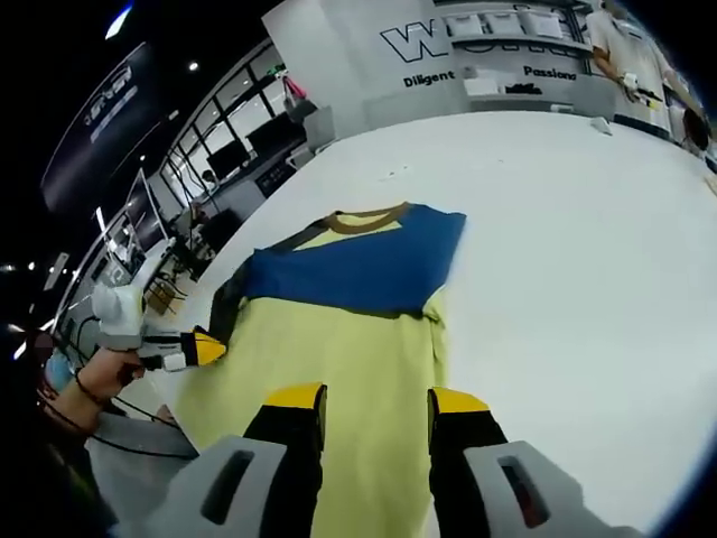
From the viewpoint of this photo, the point at 435,343 is 0.18 meters away.
From the lens, the point at 243,318 is about 0.31 meters away.
The real-world distance between the point at 456,332 and the point at 371,86 is approximately 2.66 meters.
The z-distance from the camera to the point at 456,332 is 0.19 meters.
Checking the point at 371,86 against the point at 314,161, the one with less depth is the point at 314,161.
Between the point at 224,447 and the point at 211,165, the one more in the foreground is the point at 224,447.
The point at 243,318 and the point at 211,165 are 2.72 meters apart.
